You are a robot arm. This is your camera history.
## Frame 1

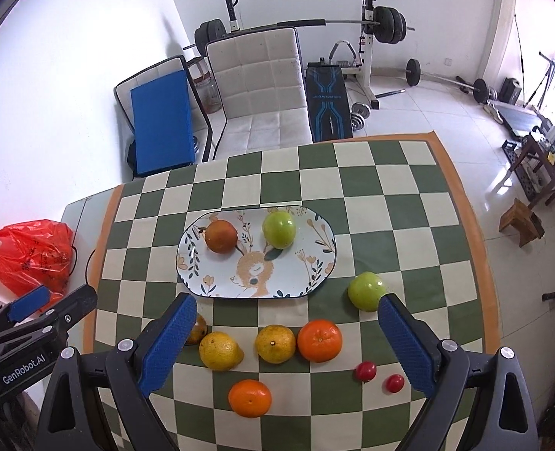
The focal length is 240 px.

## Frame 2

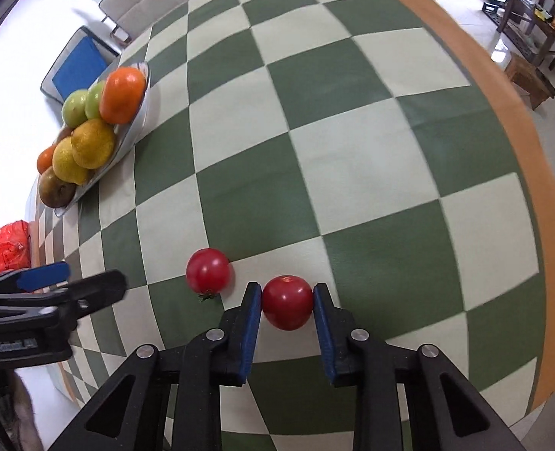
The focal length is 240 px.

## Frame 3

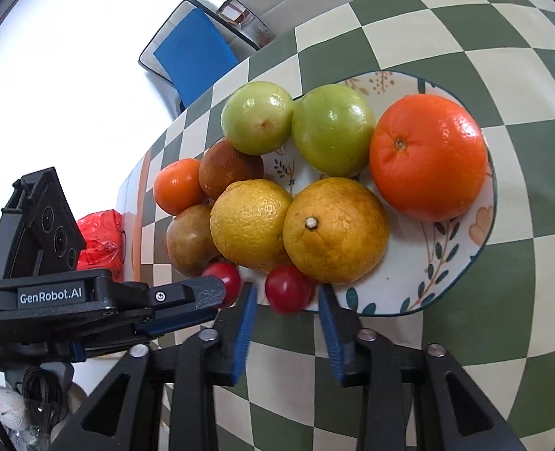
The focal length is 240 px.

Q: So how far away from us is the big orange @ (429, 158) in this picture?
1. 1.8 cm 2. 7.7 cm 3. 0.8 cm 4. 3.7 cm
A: 2
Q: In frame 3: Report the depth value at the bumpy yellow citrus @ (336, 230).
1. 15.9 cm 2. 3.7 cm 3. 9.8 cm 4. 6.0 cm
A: 3
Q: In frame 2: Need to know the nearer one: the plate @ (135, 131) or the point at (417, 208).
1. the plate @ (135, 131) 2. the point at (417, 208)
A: 2
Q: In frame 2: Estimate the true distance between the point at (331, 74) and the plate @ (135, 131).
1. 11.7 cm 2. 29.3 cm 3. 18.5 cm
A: 3
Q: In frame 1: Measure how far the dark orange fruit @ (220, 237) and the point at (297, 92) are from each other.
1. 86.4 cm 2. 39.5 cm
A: 1
